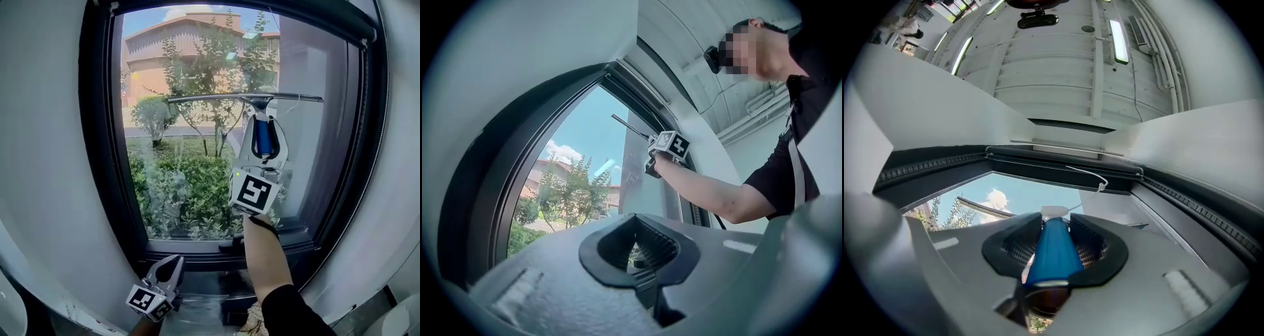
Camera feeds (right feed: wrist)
1. Tell me how far into the scene the roller housing at x=1060, y=160 sits, measured from the camera. I need it in m.
Depth: 0.348 m.
2. Along the viewing direction, how far away is point x=1054, y=117 in m?
I'd say 1.110 m.
3. Estimate the depth separation of point x=1098, y=121 relative to point x=981, y=151. I need it in m.
Roughly 0.701 m farther from the camera.
4. Quick one: depth of point x=976, y=175 in m?
Close to 0.325 m.
5. Checking: how far is point x=1098, y=121 from the roller housing at x=1060, y=160 in m?
Best guess: 1.003 m.
6. How much farther than point x=1003, y=163 is point x=1093, y=90 from the camera in m?
Around 0.689 m deeper.
